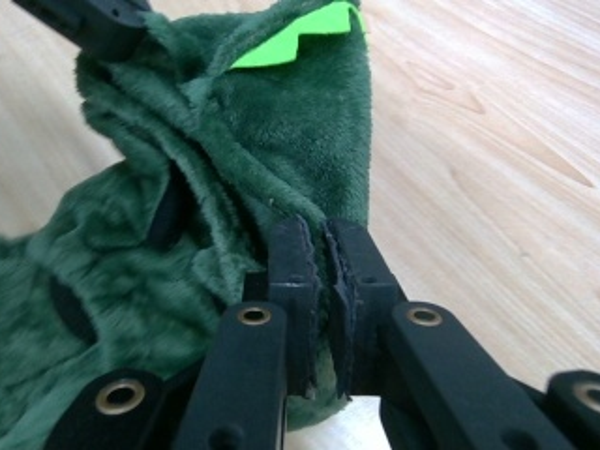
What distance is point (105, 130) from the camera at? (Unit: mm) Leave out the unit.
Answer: 162
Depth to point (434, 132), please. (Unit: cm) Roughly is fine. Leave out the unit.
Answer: 25
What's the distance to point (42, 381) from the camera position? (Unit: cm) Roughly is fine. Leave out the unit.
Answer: 16
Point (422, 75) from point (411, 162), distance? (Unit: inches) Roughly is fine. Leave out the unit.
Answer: 3
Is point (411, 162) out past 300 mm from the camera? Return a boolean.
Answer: false
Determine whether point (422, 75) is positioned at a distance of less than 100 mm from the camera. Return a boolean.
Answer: false
